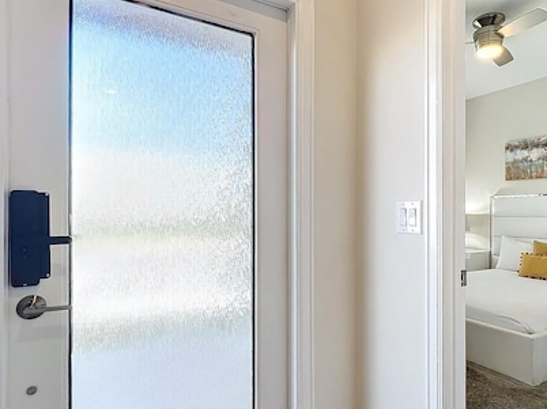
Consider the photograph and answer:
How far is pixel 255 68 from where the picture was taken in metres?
1.46

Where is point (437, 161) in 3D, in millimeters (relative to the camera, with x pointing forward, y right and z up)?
(1191, 553, 146)

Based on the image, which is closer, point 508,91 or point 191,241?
point 191,241

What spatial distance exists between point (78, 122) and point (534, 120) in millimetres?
4928

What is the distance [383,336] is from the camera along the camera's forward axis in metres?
1.44

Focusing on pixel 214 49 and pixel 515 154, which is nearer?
pixel 214 49

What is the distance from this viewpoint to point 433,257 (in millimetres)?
1195

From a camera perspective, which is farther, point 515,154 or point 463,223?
point 515,154

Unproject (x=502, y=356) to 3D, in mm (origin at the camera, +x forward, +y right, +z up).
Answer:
(2357, 1585, -1054)

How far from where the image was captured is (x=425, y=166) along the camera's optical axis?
124cm

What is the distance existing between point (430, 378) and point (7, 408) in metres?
1.25

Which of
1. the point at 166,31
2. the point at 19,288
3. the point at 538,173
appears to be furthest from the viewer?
the point at 538,173

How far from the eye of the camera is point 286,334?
4.89 ft

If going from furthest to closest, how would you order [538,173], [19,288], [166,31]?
[538,173] → [166,31] → [19,288]

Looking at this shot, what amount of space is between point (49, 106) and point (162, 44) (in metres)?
0.41

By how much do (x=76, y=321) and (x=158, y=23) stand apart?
0.99m

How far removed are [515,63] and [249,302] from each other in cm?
410

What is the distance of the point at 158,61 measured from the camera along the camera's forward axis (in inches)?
52.7

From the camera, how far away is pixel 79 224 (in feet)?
4.03

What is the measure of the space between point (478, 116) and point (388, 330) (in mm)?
4680

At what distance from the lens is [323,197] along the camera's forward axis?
1.52 meters

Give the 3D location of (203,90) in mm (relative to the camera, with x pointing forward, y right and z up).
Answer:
(1394, -237, 405)

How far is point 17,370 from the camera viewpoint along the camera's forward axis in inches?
45.0
